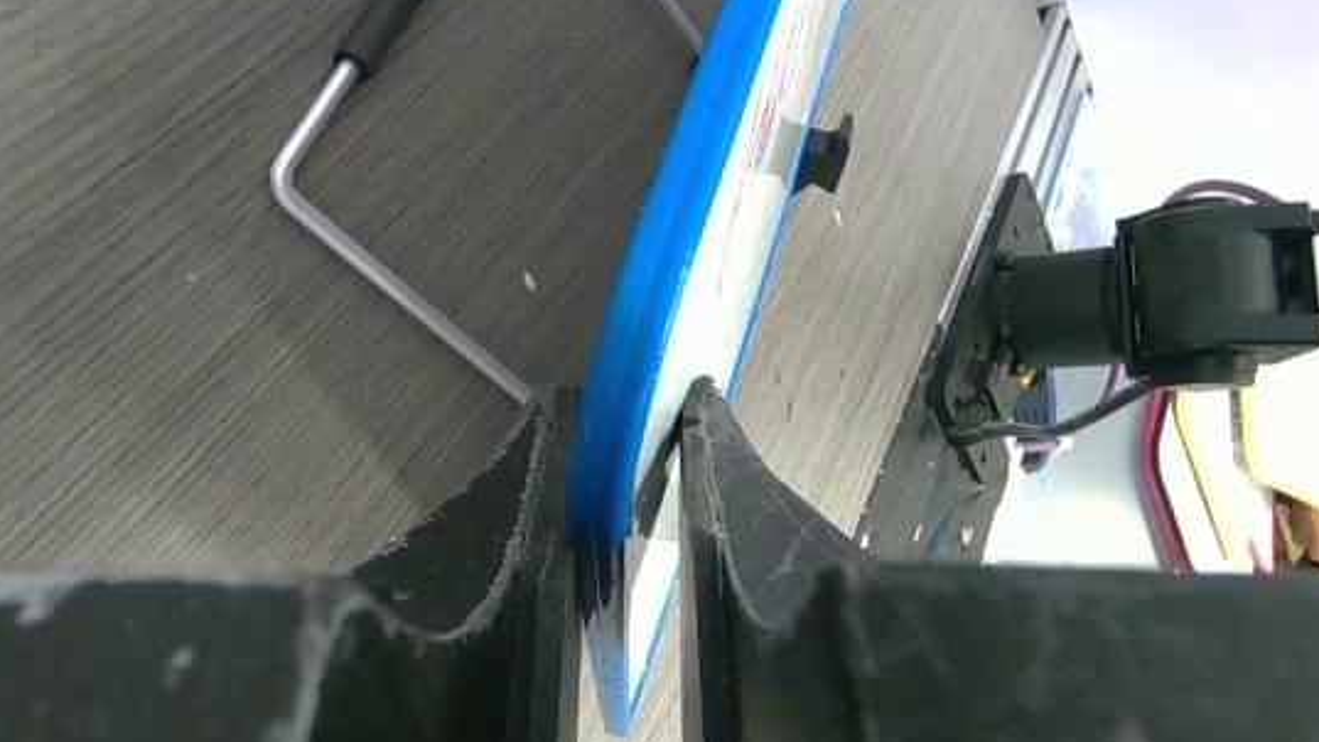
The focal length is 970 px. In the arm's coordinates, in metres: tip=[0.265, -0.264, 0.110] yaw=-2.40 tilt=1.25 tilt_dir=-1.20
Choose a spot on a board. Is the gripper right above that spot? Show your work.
Board: pixel (706, 237)
Spot straight below the gripper: (299, 432)
Gap right in the image ≈ -0.026 m, after correcting for the viewing angle (in raw pixels, the point is right of the landing spot)
Gap up in the image ≈ 0.016 m
Image right, in the arm's axes = (cos(yaw), sin(yaw)) = (cos(-2.40), sin(-2.40)) = (-0.737, -0.675)
Image up, in the arm's axes = (-sin(yaw), cos(yaw)) = (0.675, -0.737)
Move = gap right × image right + gap up × image up = -0.026 × (-0.737, -0.675) + 0.016 × (0.675, -0.737) = (0.030, 0.006) m
Target = tip + move = (0.265, -0.264) + (0.030, 0.006) = (0.295, -0.258) m
Length of the move = √(0.030² + 0.006²) = 0.031 m
Lined up (within 0.02 m)? 0.031 ≥ 0.02, so no
